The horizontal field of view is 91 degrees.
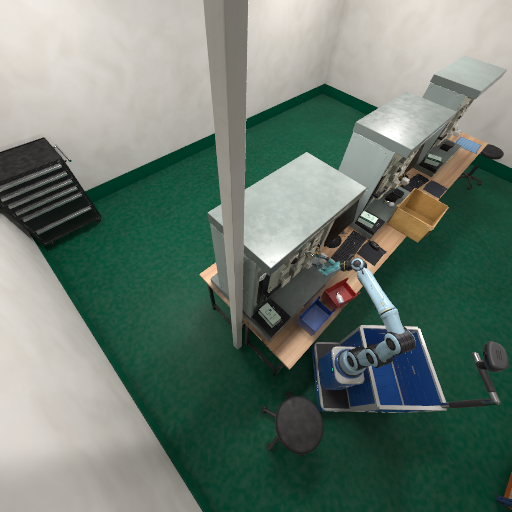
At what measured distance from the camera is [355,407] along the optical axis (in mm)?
1961

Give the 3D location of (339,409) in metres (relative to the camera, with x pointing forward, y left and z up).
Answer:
(2.060, -0.691, -1.270)

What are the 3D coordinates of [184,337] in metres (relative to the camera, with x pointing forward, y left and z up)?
(2.491, 0.715, -0.815)

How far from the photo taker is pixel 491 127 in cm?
396.1

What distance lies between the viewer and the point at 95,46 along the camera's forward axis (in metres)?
2.460

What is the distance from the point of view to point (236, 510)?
5.991 feet

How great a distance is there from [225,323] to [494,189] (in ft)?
15.685

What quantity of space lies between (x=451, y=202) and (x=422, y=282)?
5.644 ft

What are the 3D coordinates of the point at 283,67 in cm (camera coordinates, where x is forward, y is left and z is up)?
(433.9, -47.9, 328.5)

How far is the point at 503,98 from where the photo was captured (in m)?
3.695

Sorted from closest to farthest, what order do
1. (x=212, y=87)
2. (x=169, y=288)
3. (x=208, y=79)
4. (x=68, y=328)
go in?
1. (x=212, y=87)
2. (x=68, y=328)
3. (x=169, y=288)
4. (x=208, y=79)

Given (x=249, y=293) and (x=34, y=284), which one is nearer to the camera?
(x=249, y=293)

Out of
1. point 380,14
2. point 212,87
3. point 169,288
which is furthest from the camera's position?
point 380,14

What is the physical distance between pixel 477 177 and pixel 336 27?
12.191 feet

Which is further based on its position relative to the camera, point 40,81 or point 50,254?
point 50,254

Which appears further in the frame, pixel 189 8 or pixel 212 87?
pixel 189 8

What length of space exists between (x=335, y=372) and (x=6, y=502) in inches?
66.83

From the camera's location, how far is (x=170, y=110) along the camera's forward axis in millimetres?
3398

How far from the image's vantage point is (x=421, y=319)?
2730 millimetres

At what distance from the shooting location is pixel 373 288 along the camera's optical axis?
1324 mm

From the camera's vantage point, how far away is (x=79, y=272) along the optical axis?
9.279 ft

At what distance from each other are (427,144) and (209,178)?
2.826 metres

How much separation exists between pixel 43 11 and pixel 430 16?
497.6cm
